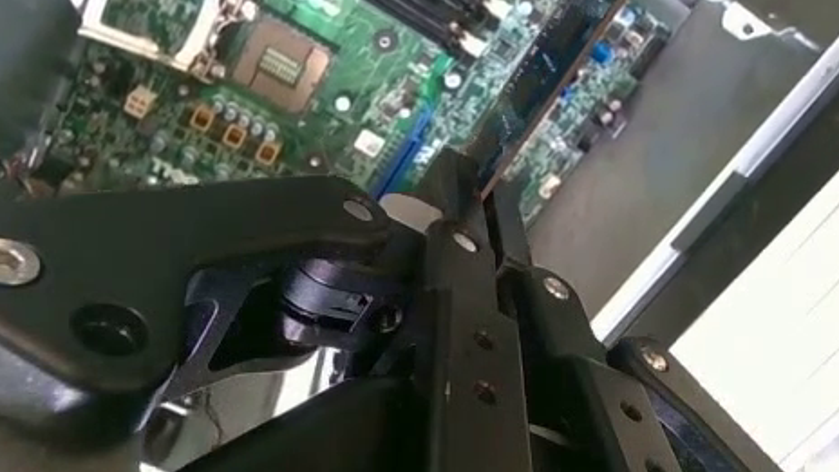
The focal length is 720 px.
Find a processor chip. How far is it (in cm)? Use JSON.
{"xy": [282, 66], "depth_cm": 35.8}
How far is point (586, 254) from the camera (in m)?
0.333
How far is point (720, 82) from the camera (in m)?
0.299
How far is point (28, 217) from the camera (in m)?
0.077
